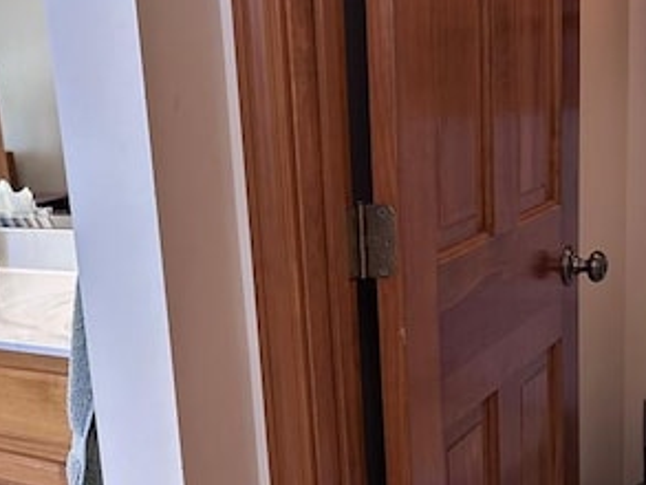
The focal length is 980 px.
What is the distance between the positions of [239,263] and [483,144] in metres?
0.44

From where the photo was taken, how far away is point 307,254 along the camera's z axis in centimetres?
109

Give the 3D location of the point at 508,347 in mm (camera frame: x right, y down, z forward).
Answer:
(269, 155, 1472)

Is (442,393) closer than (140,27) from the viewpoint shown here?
No

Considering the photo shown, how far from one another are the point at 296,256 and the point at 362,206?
133 millimetres

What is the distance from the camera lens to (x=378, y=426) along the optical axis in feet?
4.15

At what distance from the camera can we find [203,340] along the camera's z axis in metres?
1.04

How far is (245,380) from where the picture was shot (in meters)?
1.11

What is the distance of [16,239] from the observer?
2287 mm

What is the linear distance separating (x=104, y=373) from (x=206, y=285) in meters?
0.15

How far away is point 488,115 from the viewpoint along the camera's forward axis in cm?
137

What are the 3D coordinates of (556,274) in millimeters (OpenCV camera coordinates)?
(372, 54, 1636)

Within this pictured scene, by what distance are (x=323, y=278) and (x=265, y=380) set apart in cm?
13

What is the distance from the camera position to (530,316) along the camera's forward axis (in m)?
1.55

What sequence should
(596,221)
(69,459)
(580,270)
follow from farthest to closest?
(596,221)
(580,270)
(69,459)

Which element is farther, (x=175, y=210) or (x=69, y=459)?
(x=69, y=459)

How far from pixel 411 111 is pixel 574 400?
0.83 meters

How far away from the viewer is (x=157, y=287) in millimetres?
988

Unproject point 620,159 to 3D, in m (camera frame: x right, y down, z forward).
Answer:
(0.64, -0.18, 2.25)

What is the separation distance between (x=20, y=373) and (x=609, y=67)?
1.35 meters

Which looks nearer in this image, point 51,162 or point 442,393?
point 442,393

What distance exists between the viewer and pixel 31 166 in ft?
7.50

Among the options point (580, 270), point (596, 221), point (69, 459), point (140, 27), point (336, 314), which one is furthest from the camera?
point (596, 221)
